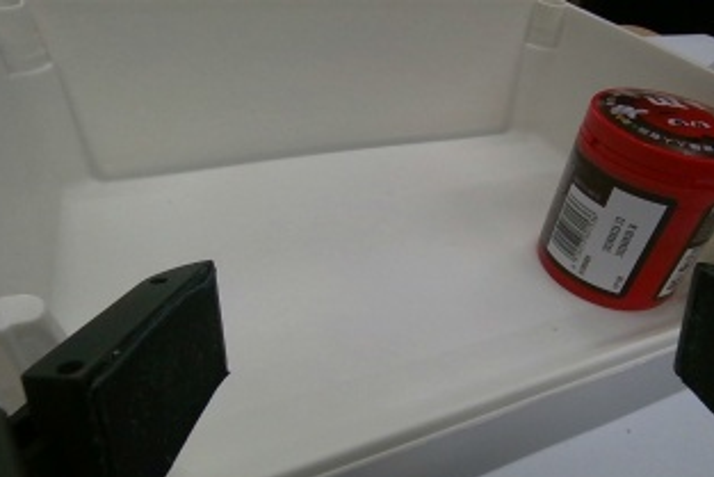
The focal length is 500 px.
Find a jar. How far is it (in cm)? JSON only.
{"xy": [646, 199], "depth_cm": 18.1}
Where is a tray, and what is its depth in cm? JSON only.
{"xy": [293, 69], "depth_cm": 25.6}
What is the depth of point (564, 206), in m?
0.21
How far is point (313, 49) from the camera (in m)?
0.26
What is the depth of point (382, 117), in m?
0.29
